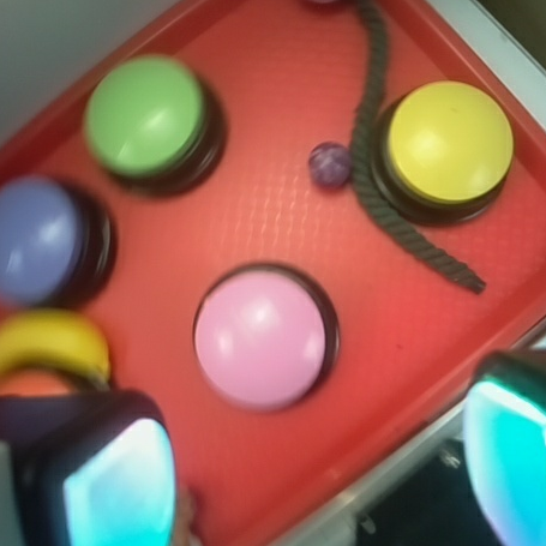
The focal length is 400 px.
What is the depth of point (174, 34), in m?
0.251
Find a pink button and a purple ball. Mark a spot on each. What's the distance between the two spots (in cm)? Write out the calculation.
Pink button: pixel (259, 336), depth ≈ 21.5 cm
Purple ball: pixel (330, 165), depth ≈ 23.5 cm
Gap in the image plane ≈ 10.6 cm
Depth gap = 23.5 − 21.5 = 2.0 cm
Distance = √(gap in the image plane² + depth gap²) = √(10.6² + 2.0²) = 10.8 cm
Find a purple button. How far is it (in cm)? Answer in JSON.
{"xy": [29, 238], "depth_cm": 22.1}
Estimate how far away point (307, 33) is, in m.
0.262
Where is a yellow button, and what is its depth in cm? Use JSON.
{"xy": [448, 142], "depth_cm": 21.4}
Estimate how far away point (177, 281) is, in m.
0.248
